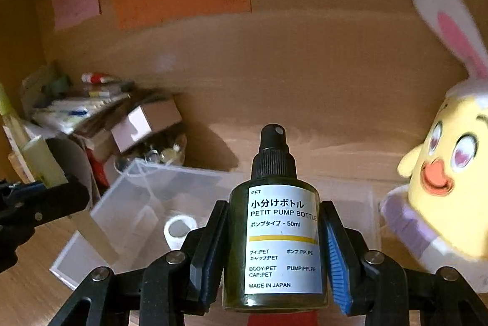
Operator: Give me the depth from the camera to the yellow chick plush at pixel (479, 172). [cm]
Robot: 14.0 cm.
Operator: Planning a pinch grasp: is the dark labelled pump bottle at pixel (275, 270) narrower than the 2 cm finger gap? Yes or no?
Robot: No.
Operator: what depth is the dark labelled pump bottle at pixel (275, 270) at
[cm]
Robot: 7.8 cm.
